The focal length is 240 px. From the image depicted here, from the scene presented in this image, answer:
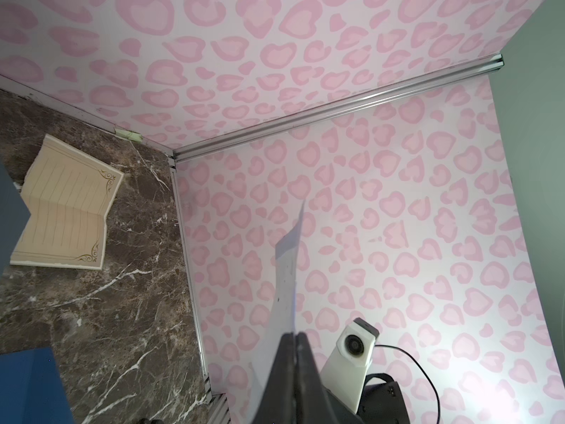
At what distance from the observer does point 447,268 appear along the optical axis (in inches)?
24.73

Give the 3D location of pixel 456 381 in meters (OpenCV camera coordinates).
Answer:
(0.477, 0.432, 0.621)

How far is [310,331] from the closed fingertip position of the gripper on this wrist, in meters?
0.69

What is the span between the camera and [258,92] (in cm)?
56.2

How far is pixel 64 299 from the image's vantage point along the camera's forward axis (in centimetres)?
39.1

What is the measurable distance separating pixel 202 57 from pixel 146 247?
0.40 meters

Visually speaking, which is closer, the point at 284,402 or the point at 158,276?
the point at 284,402

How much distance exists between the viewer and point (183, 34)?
0.38m

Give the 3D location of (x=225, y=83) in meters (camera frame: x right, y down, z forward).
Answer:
(-0.119, -0.255, 0.507)

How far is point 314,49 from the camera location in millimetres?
462

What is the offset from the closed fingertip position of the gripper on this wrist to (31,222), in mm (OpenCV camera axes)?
(-372, -37, 272)

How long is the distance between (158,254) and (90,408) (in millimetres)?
281

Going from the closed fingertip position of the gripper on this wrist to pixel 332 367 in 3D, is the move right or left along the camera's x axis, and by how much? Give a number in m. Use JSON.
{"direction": "right", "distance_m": 0.052}

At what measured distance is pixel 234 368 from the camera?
0.76 meters

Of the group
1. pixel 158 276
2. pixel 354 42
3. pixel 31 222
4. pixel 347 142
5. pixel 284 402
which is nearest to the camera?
pixel 284 402

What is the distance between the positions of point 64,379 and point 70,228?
215mm

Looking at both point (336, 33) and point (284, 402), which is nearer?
point (284, 402)

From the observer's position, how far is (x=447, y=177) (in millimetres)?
624

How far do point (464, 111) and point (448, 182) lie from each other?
182mm

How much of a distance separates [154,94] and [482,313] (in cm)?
94.2

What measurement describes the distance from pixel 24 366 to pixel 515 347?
3.281 ft

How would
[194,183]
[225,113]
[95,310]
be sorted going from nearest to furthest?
[95,310], [225,113], [194,183]

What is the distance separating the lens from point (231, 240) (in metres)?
0.77

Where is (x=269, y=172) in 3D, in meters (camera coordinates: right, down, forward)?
(-0.040, -0.114, 0.738)

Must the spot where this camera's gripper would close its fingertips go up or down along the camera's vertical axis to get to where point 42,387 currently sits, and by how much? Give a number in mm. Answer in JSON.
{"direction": "down", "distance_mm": 172}

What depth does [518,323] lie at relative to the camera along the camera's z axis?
58.9 cm
